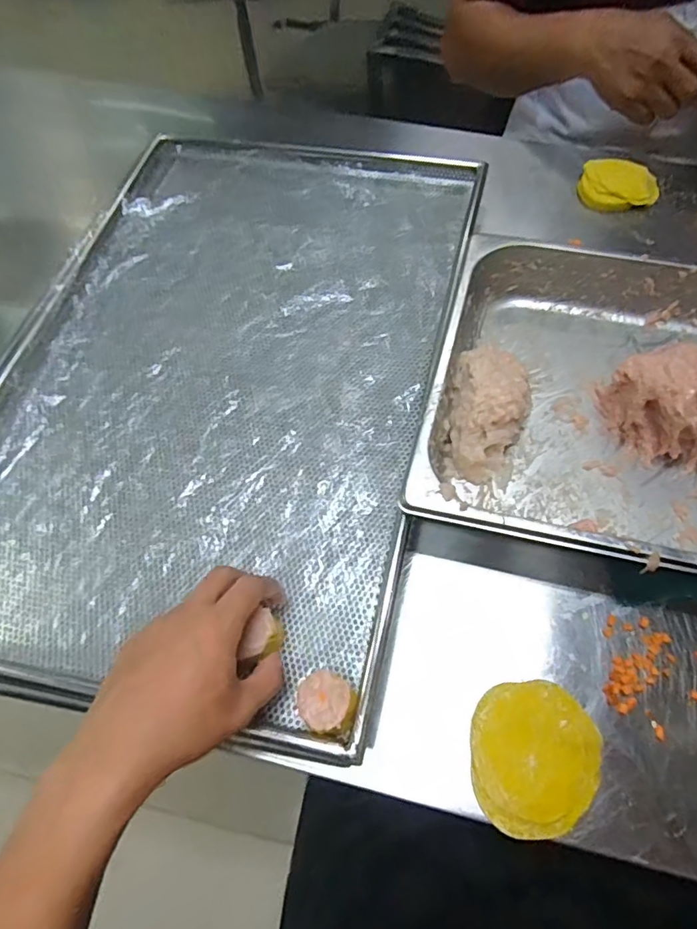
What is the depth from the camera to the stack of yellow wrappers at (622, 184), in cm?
66.3
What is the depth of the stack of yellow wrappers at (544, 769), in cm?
37.2
